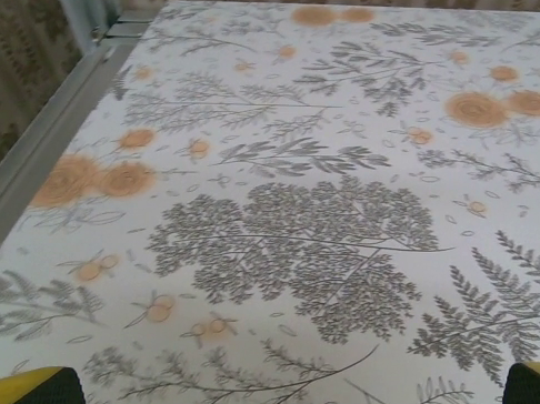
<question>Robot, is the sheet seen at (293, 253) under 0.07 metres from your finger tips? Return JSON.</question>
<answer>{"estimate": false}</answer>
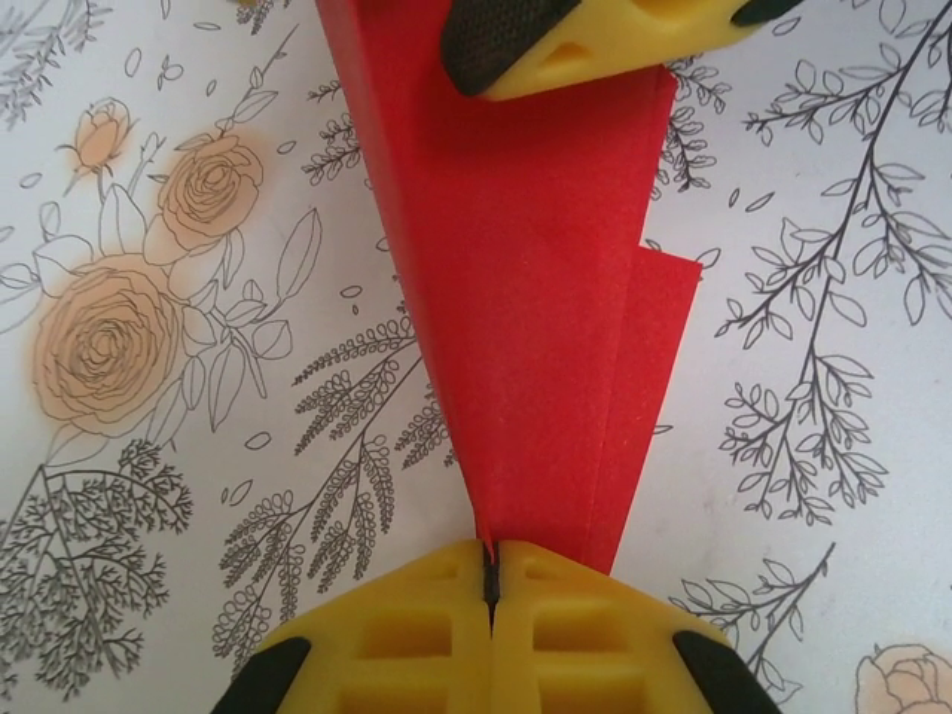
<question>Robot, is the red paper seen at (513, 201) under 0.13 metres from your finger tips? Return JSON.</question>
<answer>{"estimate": true}</answer>
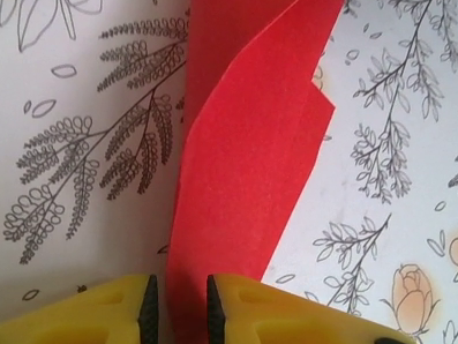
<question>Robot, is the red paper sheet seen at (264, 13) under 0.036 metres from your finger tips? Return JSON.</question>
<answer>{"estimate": false}</answer>
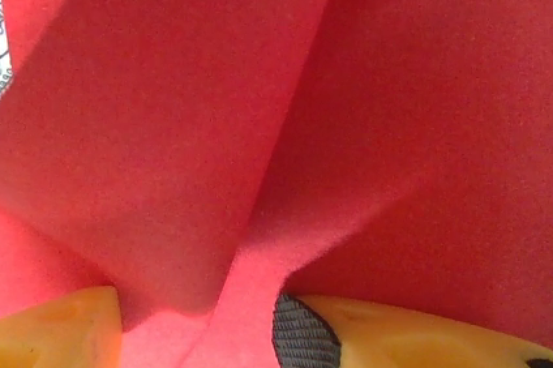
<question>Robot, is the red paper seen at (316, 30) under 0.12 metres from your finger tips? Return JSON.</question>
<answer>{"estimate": true}</answer>
